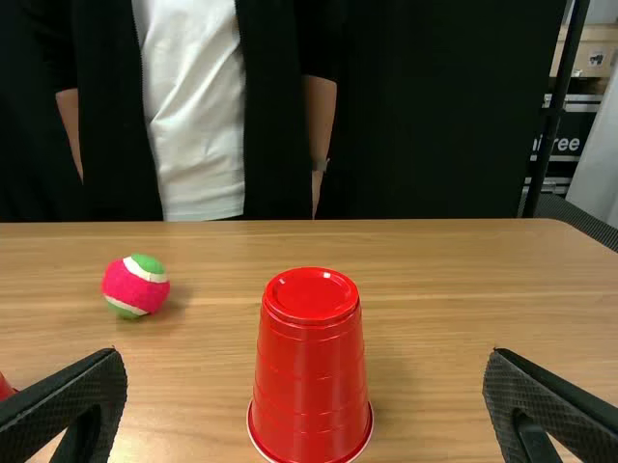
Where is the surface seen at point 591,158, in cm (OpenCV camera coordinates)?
(161.8, -41.9, 207.6)

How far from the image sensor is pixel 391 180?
818mm

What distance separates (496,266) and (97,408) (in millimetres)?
518

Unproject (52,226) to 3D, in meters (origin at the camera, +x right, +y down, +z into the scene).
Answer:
(-0.421, -0.012, 0.625)

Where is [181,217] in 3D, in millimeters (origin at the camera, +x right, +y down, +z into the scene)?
(-225, -29, 692)

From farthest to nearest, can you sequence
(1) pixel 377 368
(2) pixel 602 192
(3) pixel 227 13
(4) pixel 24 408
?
(2) pixel 602 192
(3) pixel 227 13
(1) pixel 377 368
(4) pixel 24 408

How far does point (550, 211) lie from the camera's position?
1.87 m

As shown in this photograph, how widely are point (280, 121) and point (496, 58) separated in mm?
458

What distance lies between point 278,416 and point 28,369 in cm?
25.0

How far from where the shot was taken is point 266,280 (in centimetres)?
47.1

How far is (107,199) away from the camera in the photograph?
0.67 meters

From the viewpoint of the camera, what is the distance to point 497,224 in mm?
626

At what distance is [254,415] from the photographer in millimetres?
258

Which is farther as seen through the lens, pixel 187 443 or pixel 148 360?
pixel 148 360

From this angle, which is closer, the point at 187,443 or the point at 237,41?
the point at 187,443

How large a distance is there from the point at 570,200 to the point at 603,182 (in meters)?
0.20

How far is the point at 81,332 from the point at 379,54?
2.217 feet

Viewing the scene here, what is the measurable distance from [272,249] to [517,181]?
61.1cm

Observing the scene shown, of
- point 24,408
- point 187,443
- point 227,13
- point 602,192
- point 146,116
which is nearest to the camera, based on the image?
point 24,408

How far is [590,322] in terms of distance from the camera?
1.291 ft

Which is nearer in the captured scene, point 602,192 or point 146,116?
point 146,116

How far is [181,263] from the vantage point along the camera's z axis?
50.8cm

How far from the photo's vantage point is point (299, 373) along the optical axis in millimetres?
221
